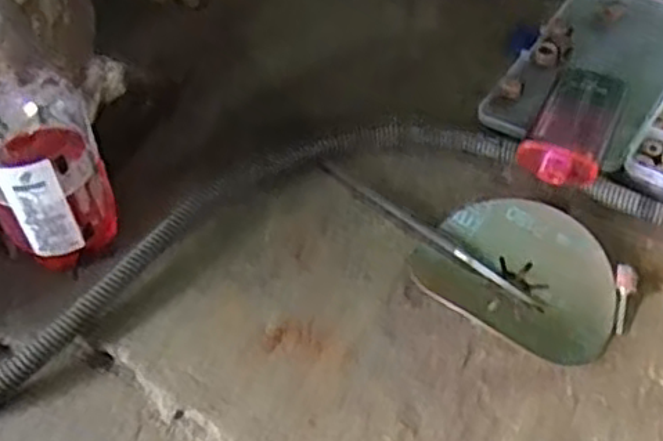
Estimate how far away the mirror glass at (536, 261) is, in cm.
44.9
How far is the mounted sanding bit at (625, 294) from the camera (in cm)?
44.2
